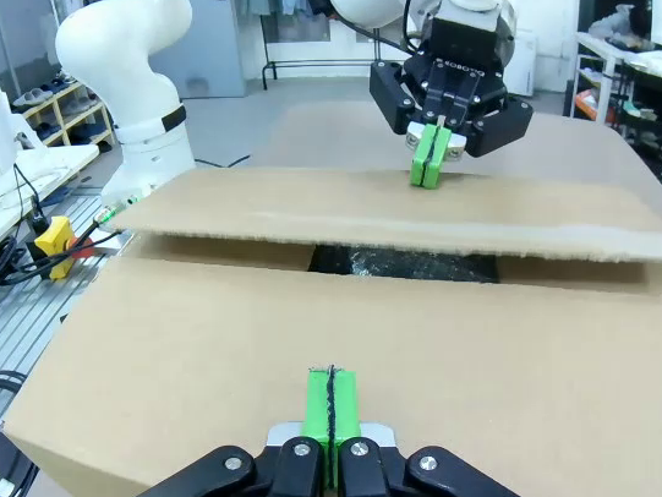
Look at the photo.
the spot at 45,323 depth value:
24 inches.
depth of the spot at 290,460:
4 inches.
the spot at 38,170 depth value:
35 inches.
